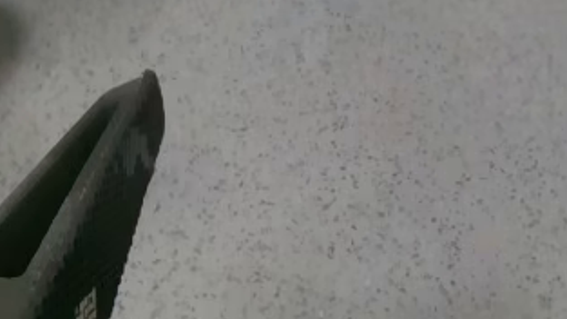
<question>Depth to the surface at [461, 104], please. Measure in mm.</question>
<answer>Approximately 387 millimetres.</answer>
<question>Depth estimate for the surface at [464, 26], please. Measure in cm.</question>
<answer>Roughly 44.6 centimetres from the viewpoint.</answer>
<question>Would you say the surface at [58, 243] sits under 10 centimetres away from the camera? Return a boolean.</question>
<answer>True</answer>
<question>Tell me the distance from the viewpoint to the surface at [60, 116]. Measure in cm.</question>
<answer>About 38.0 centimetres.</answer>
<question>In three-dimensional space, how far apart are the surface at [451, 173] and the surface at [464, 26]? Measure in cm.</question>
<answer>Roughly 15.6 centimetres.</answer>
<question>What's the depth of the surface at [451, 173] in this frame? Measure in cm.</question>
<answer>About 34.7 centimetres from the camera.</answer>
